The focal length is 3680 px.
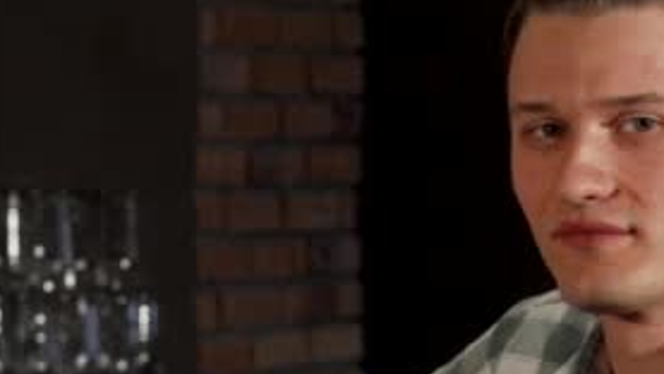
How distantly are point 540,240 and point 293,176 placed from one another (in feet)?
13.2

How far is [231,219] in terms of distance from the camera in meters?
6.39

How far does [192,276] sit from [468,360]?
3.40 m

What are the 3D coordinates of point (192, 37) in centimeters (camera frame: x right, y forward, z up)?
(-24, 624, 25)

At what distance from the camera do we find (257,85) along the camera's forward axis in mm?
6412

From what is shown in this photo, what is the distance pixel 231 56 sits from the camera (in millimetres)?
6334

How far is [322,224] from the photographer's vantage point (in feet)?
21.7

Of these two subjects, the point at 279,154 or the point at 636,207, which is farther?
the point at 279,154

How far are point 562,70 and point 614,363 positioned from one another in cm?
26

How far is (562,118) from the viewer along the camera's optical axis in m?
2.49

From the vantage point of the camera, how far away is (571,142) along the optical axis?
247 cm

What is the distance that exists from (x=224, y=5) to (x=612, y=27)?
3.82 m

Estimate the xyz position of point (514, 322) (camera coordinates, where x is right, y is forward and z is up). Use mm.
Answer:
(145, 2921, -108)

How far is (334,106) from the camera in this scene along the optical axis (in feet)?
21.8

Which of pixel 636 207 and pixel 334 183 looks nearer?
pixel 636 207

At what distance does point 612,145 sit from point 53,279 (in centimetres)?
357

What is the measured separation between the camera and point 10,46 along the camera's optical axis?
6405mm

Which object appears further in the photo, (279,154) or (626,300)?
(279,154)

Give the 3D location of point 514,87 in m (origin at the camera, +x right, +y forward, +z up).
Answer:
(0.13, 2.55, 0.07)

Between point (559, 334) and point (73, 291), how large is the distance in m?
3.20

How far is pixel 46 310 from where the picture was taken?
5.98m
